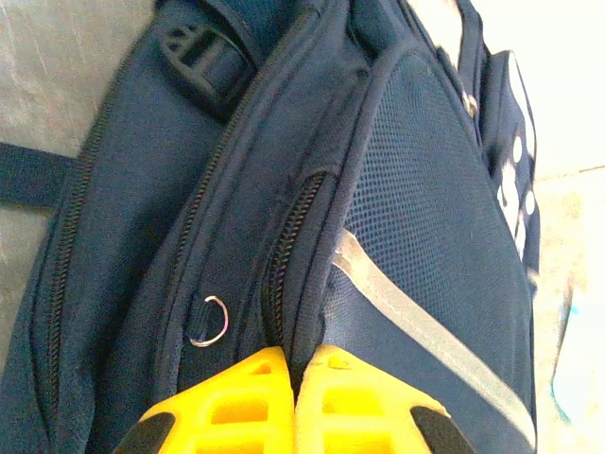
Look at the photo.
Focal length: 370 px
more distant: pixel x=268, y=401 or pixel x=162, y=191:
Pixel x=162, y=191
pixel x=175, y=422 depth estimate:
6.0 centimetres
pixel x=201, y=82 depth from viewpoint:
17.5 centimetres
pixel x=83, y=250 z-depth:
13.8 centimetres
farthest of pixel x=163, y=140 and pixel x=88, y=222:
Pixel x=163, y=140
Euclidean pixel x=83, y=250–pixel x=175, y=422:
10.1 centimetres
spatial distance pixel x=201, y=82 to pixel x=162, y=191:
5.6 centimetres
